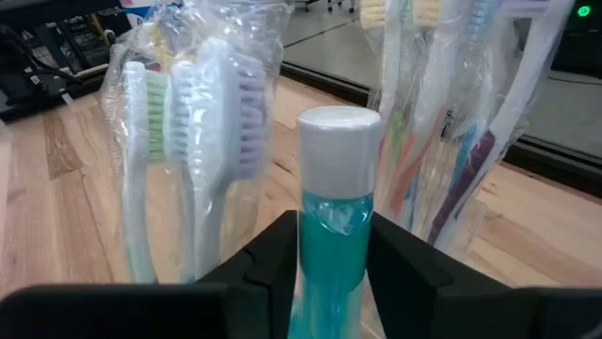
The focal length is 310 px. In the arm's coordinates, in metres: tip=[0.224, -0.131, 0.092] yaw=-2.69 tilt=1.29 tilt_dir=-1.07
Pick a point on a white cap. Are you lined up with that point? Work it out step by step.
White cap: pixel (340, 128)
Spot straight below the gripper: (330, 222)
Error right in the image ≈ 0.005 m
Error up in the image ≈ -0.010 m, ignoring height (the point only appears above the landing spot because of the viewpoint)
Image right, in the arm's axes = (cos(yaw), sin(yaw)) = (cos(-2.69), sin(-2.69)) = (-0.900, -0.436)
Image up, in the arm's axes = (-sin(yaw), cos(yaw)) = (0.436, -0.900)
Move = error right × image right + error up × image up = 0.005 × (-0.900, -0.436) + (-0.010) × (0.436, -0.900) = (-0.009, 0.007) m
Goal = tip + move = (0.224, -0.131) + (-0.009, 0.007) = (0.215, -0.124) m
Distance to move = √((-0.009)² + 0.007²) = 0.011 m
Lined up (within 0.02 m)? 0.011 < 0.02, so yes
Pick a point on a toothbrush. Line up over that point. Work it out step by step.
Toothbrush: pixel (487, 150)
Spot straight below the gripper: (330, 222)
Error right in the image ≈ 0.058 m
Error up in the image ≈ 0.015 m
Image right, in the arm's axes = (cos(yaw), sin(yaw)) = (cos(-2.69), sin(-2.69)) = (-0.900, -0.436)
Image up, in the arm's axes = (-sin(yaw), cos(yaw)) = (0.436, -0.900)
Move = error right × image right + error up × image up = 0.058 × (-0.900, -0.436) + 0.015 × (0.436, -0.900) = (-0.046, -0.039) m
Goal = tip + move = (0.224, -0.131) + (-0.046, -0.039) = (0.178, -0.170) m
Distance to move = √((-0.046)² + (-0.039)²) = 0.060 m
Lined up already (within 0.02 m)? 0.060 ≥ 0.02, so no
